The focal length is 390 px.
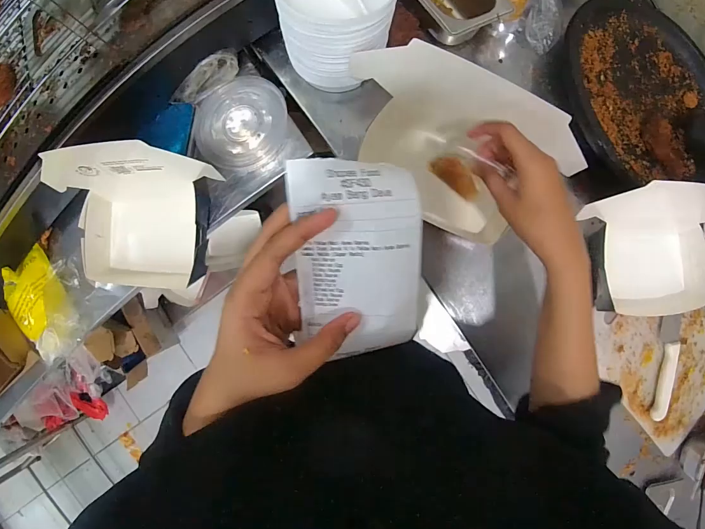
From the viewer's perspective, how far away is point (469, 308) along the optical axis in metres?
0.496

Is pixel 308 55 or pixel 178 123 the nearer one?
pixel 308 55

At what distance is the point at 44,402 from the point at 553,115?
160.0 cm

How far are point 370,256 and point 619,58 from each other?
0.547 m

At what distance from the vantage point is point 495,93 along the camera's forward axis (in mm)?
335

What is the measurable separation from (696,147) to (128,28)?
84.7 cm

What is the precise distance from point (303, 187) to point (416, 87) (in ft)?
0.835

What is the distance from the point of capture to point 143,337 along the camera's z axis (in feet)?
3.430

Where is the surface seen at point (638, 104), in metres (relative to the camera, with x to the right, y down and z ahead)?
(0.434, -0.247, 0.443)

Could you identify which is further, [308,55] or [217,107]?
[217,107]

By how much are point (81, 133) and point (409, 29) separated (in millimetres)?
480

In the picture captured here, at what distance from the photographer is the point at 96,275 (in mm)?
470

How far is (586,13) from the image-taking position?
0.413 m

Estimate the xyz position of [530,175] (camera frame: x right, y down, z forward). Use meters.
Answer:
(0.144, -0.073, 0.289)

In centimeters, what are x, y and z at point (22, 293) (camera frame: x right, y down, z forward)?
(-54.1, 4.6, 46.7)

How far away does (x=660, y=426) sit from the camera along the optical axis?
1.562ft

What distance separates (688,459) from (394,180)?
2.459ft

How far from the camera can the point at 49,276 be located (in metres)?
0.480

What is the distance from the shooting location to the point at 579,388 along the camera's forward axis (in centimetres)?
30.4

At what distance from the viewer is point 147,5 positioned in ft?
1.219
